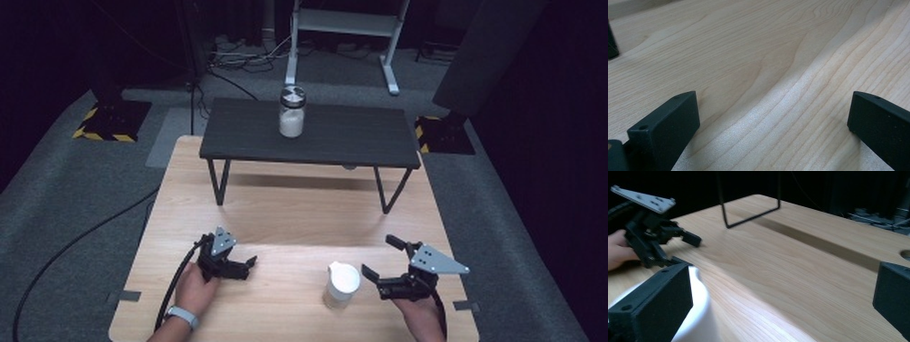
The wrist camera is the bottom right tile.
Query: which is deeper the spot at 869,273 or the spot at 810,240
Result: spot at 810,240
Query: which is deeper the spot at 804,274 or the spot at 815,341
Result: spot at 804,274
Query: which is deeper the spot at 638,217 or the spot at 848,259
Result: spot at 848,259
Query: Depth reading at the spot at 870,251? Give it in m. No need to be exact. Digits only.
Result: 0.34
